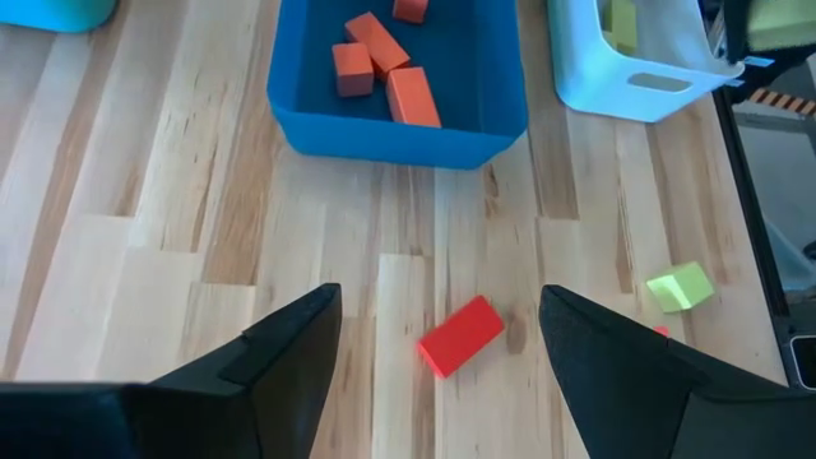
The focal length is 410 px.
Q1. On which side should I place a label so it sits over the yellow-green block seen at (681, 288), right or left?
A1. Right.

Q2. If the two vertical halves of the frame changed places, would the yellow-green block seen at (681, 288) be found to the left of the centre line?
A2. Yes.

